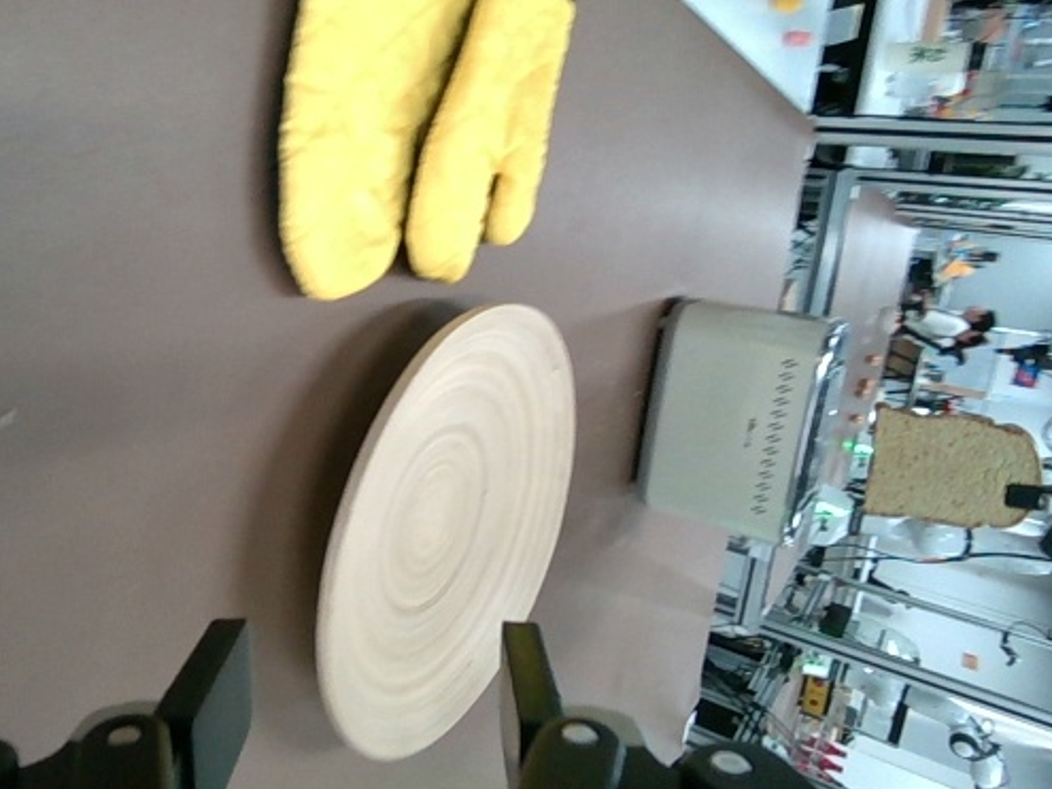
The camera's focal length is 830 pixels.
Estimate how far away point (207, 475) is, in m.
0.389
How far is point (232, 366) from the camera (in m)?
0.389
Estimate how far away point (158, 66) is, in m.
0.321
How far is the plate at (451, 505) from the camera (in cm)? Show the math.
Actual size ≈ 29.5 cm
Opposite edges: (370, 758), (521, 304)
Size in the image = √((521 - 370)² + (758 - 304)²) = 478 px
Depth = focal length × actual size / size in the image = 830 × 29.5 / 478 = 51.2 cm
